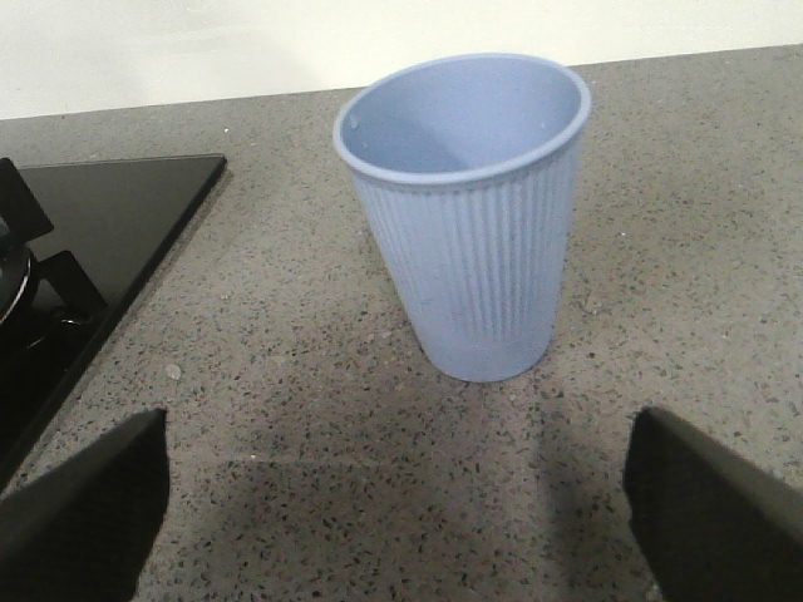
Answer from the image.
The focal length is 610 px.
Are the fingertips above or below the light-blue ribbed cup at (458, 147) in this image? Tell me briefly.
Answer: The fingertips appear below the light-blue ribbed cup at (458, 147) in the image.
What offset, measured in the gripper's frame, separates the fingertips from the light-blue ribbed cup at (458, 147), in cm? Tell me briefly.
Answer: Move the gripper 2.2 cm right, 3.8 cm up and 14.8 cm forward.
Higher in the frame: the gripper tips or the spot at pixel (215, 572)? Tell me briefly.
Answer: The gripper tips are higher in the frame.
